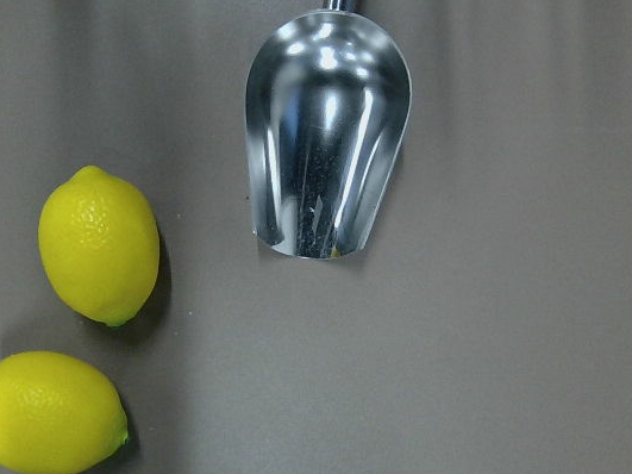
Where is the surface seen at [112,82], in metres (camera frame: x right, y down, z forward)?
(-0.133, -0.100, 0.354)

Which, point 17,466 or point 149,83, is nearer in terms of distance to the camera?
point 17,466

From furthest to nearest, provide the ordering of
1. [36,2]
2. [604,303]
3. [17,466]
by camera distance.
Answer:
[604,303], [36,2], [17,466]

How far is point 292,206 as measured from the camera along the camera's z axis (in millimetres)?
346

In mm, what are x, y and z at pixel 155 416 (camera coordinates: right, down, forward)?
(-107, 119, 364)

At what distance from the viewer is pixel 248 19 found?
35.6cm

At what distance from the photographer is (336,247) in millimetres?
353

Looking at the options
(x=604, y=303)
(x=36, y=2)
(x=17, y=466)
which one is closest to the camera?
(x=17, y=466)

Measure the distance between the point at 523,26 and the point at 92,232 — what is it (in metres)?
0.30

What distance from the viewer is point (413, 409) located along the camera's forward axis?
0.37 meters

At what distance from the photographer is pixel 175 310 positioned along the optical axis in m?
0.36

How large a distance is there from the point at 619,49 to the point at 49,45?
14.77 inches

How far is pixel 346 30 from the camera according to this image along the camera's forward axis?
0.31m

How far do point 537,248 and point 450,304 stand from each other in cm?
6.9

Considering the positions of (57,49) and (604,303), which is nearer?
(57,49)

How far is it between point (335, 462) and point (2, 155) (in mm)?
298

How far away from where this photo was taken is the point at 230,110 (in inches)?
14.10

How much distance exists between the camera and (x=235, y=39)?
356 millimetres

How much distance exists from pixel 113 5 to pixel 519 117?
0.905 feet

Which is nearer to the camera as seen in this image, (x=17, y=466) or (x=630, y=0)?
(x=17, y=466)

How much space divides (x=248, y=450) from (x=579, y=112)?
315 millimetres

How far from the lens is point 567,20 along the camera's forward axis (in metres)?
0.37

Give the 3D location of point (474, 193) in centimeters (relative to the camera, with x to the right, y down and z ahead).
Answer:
(10.5, -2.9, 36.9)
